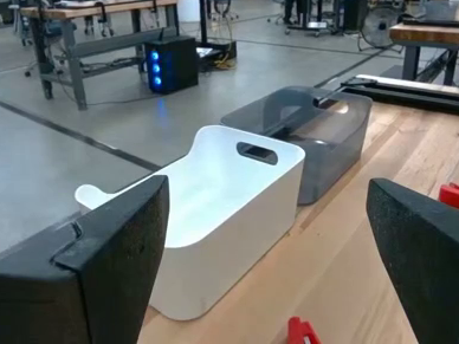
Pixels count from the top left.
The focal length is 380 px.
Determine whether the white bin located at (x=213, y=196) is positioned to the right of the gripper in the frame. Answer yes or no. no
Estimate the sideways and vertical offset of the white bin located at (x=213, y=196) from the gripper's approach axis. 4.3 cm left, 16.8 cm down
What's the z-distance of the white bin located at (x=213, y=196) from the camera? 45.3 cm
